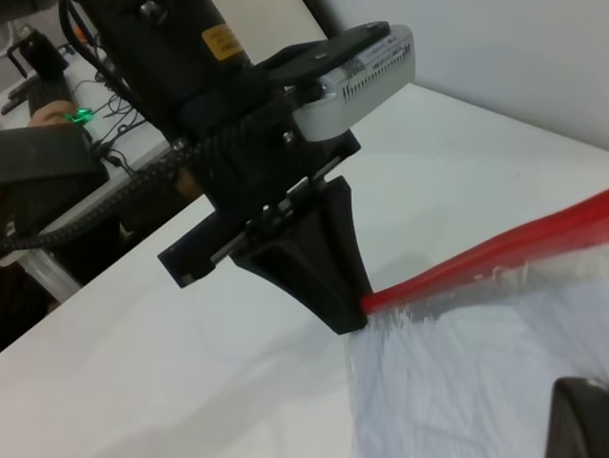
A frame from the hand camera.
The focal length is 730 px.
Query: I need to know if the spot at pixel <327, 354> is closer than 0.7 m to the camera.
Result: yes
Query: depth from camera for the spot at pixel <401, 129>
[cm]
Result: 70.2 cm
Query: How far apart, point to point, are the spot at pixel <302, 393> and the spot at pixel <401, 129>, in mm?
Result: 297 mm
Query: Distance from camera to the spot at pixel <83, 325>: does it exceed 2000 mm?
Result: no
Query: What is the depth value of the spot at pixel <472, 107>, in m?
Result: 0.661 m
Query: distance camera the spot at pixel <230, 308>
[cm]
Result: 64.2 cm
